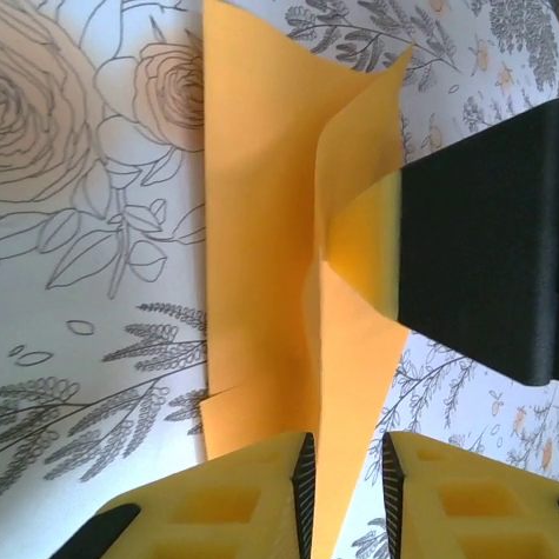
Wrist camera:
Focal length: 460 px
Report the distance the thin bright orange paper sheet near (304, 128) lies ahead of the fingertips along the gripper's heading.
76 mm.

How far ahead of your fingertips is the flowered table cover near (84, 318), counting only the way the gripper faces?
15 mm.

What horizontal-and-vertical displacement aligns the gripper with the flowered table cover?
57 mm to the left; 22 mm up.

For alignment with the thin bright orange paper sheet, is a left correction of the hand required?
Yes.

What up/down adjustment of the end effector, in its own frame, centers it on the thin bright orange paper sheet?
53 mm up.

